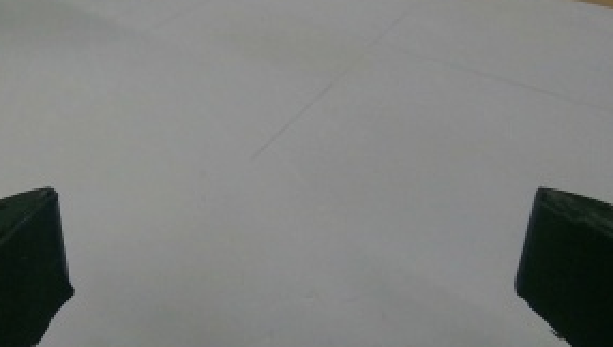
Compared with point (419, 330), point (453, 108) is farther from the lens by 3.8 inches.
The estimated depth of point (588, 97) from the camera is 10.4 inches.
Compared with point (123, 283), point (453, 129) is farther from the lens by 3.3 inches.
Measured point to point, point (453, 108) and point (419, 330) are 5.2 inches apart.
